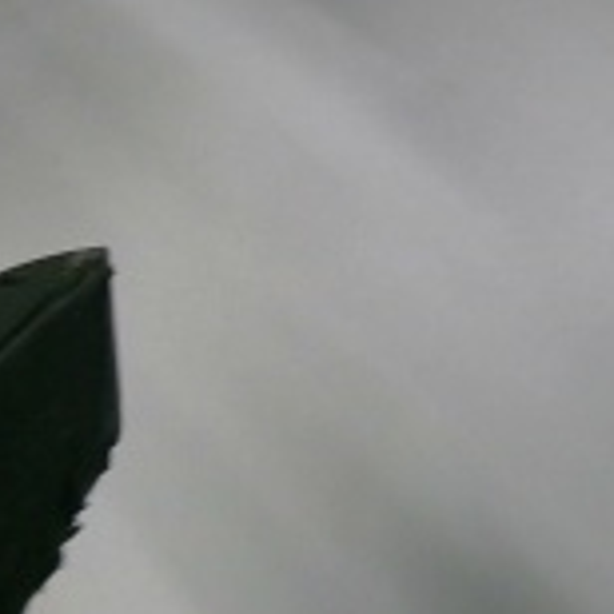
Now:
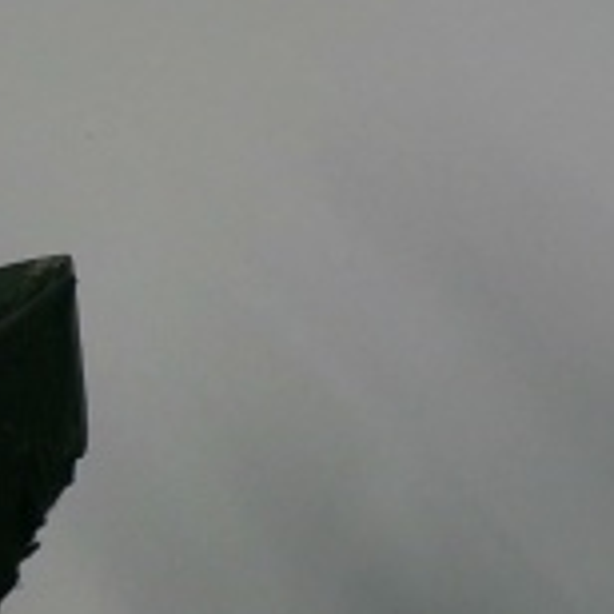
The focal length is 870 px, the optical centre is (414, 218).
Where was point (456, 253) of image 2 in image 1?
[500, 572]
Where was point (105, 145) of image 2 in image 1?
hidden
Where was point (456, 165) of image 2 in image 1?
[487, 434]
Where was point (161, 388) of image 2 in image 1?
out of view
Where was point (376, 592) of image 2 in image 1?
out of view
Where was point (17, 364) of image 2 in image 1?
on the gripper
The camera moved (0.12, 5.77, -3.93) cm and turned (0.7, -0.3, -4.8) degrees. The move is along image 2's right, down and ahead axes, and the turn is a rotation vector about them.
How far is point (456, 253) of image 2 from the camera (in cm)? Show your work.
In image 1: (500, 572)
Lens distortion: small
Corrected for the turn = (500, 572) rotated by (-0.7, 0.3, 4.8) degrees = (475, 591)
Disparity in y = 591 - 253 = 338 px
Pixels from centre = 591 - 218 = 373 px
Depth = (focal length * move down - pixels from centre * move ahead) / disparity = (870 * 5.77 - 373 * (-3.93)) / 338 = (5019.9 - (-1465.89)) / 338 = 6485.79 / 338 = 19.2 cm
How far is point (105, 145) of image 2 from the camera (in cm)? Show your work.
In image 1: hidden, so can't triangulate
Depth by eye: about 21.6 cm
